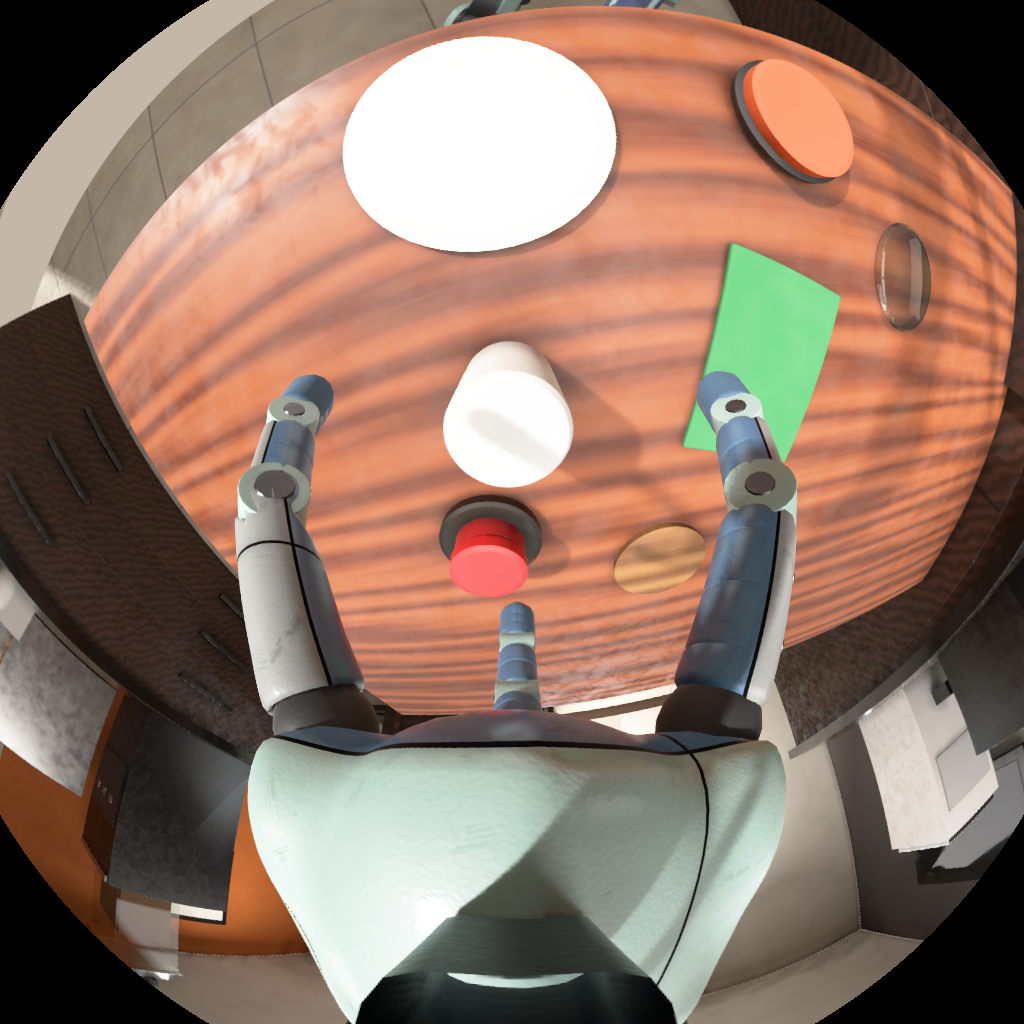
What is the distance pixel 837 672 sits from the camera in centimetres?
88.4

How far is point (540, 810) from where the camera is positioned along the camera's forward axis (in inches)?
0.78

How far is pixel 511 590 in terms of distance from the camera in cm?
32.7

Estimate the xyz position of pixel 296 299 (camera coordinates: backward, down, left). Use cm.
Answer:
(-20.6, -16.3, 16.5)

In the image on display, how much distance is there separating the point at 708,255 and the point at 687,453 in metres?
0.173

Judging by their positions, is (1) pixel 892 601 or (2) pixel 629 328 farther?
(1) pixel 892 601

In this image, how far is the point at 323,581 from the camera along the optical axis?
0.062m

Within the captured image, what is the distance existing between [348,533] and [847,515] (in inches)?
25.20

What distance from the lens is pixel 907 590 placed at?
547 mm

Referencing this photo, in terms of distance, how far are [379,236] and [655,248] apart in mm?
192

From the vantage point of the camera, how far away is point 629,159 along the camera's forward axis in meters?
0.147

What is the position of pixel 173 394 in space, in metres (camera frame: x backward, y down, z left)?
(-0.240, -0.122, 0.352)

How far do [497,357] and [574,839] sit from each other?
0.213 meters

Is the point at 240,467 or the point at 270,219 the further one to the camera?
the point at 240,467

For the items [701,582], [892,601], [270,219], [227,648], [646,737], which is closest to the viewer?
[646,737]

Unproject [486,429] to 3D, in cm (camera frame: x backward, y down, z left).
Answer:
(-18.7, -4.4, 1.4)

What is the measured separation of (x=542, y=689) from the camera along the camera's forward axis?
604mm

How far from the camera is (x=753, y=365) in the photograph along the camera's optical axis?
232mm

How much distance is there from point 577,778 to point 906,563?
94.6cm

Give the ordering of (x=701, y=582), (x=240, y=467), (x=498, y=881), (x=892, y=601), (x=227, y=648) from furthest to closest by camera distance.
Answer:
(x=227, y=648)
(x=892, y=601)
(x=701, y=582)
(x=240, y=467)
(x=498, y=881)

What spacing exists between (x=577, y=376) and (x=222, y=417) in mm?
334

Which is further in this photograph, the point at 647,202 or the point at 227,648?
the point at 227,648

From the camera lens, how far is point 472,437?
190 mm
